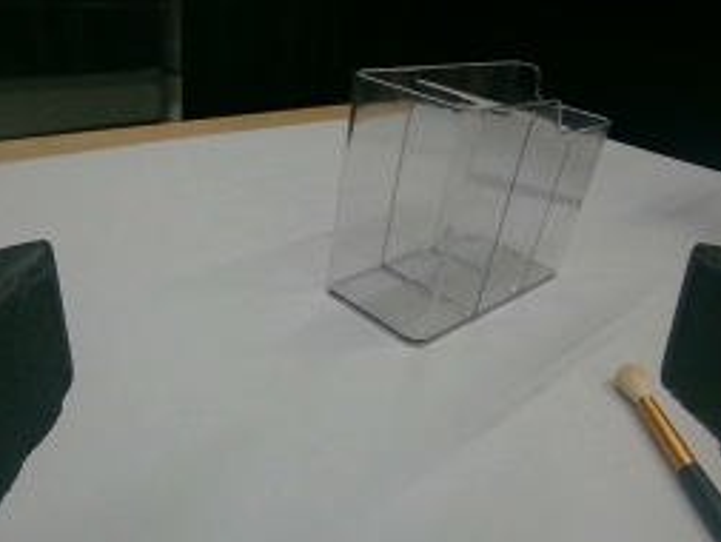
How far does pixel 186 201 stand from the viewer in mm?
370

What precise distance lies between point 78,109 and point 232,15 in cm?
90.3

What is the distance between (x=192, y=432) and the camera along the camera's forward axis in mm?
204

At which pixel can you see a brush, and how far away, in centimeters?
(699, 500), 20.7 centimeters

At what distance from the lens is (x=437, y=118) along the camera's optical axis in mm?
229

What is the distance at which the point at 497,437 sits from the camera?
0.738 feet

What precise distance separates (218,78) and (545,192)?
241.2 centimetres

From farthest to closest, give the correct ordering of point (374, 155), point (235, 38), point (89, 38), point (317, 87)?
point (317, 87) > point (235, 38) > point (89, 38) > point (374, 155)

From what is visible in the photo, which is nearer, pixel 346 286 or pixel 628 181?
pixel 346 286

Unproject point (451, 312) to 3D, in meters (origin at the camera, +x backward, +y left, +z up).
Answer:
(-0.274, -0.039, -0.018)

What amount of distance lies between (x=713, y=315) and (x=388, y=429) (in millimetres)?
150

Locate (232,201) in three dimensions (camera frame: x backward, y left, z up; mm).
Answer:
(-380, 80, 43)

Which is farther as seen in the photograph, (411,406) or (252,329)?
(252,329)

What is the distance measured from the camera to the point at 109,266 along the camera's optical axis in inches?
11.43

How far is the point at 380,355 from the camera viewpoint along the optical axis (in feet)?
0.85

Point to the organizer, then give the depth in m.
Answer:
[465,198], 0.241 m

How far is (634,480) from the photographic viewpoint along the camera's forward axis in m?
0.22

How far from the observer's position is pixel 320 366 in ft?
0.81

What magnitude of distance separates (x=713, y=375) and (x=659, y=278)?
0.32 m
